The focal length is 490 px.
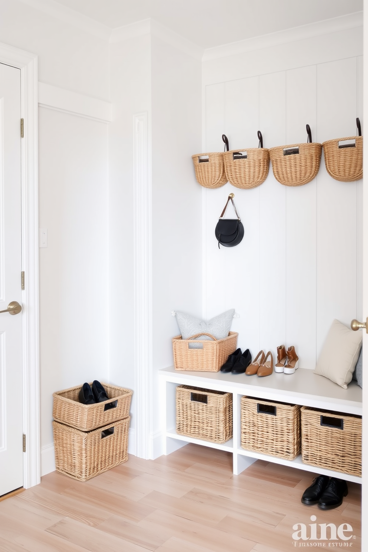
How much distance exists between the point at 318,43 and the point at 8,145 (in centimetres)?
188

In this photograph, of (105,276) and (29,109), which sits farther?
(105,276)

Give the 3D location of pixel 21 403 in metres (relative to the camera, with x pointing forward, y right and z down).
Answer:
(2.59, -0.85, 0.67)

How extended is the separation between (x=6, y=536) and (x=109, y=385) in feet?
3.48

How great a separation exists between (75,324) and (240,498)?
133 centimetres

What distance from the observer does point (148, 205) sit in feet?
9.58

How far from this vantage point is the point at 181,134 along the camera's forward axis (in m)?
3.18

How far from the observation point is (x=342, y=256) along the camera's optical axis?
114 inches

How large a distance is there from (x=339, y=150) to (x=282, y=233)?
0.63 metres

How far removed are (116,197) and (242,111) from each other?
3.31 feet

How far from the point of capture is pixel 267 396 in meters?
2.68

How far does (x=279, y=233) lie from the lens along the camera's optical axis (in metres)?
3.12

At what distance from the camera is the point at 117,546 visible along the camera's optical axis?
6.87 feet

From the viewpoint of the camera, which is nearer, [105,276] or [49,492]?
[49,492]

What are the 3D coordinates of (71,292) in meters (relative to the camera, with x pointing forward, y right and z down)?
(2.92, -0.66, 0.10)

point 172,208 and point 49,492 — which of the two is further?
point 172,208

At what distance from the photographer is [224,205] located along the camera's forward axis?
3.35m

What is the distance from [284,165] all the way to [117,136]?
3.43 feet

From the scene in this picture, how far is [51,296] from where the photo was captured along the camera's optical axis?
279cm

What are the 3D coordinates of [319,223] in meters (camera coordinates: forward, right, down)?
(2.97, 0.81, -0.32)

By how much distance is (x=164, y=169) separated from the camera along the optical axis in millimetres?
3029
